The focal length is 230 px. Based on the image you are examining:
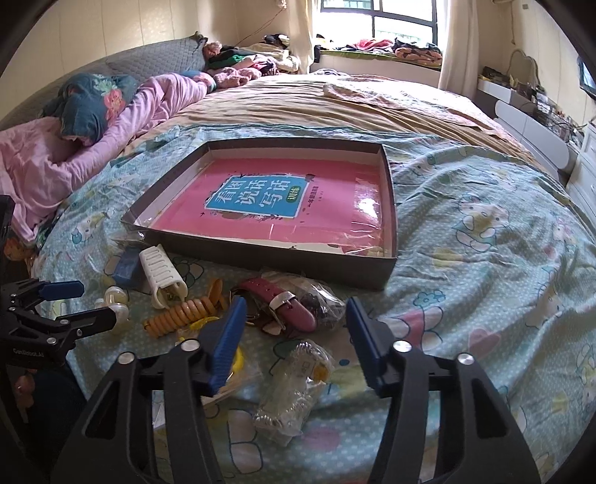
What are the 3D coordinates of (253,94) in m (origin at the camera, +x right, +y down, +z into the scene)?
(-0.198, -0.706, 0.894)

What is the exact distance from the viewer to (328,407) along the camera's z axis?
118 millimetres

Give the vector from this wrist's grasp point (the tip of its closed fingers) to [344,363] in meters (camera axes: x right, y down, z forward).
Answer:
(0.033, 0.046, 0.012)

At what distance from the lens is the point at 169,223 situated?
26.6 cm

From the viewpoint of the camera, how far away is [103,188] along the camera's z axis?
0.384 meters

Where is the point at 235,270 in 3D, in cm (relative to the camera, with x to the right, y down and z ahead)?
(-5.5, 2.3, 20.7)

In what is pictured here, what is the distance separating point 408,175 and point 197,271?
29.4 cm

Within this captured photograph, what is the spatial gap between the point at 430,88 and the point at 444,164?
1.347 metres

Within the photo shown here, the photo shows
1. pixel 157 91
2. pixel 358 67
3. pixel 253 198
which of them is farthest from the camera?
pixel 358 67

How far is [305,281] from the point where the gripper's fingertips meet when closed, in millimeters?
29

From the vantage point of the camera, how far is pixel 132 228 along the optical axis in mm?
217

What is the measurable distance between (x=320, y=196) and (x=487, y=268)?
212mm

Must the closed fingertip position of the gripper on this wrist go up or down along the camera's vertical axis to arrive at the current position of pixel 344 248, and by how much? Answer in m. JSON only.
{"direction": "up", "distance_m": 0.033}

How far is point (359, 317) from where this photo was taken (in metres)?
0.094

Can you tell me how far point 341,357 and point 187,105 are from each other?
1306 mm

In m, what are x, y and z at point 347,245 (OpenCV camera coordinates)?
(0.051, 0.000, 0.219)

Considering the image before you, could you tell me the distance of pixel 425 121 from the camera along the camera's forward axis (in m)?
0.494

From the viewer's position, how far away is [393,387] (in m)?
0.059

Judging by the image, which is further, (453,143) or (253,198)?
(453,143)

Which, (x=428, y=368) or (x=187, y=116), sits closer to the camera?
(x=428, y=368)

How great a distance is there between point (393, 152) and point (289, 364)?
0.358 meters

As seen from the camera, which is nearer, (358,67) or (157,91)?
(157,91)

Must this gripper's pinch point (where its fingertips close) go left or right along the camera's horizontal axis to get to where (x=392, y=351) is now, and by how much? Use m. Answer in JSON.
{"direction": "right", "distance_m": 0.034}

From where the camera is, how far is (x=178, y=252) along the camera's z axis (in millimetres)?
218

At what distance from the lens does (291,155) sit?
0.350 m

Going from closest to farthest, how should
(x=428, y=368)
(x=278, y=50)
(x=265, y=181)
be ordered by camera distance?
(x=428, y=368)
(x=265, y=181)
(x=278, y=50)

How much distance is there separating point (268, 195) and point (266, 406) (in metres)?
0.233
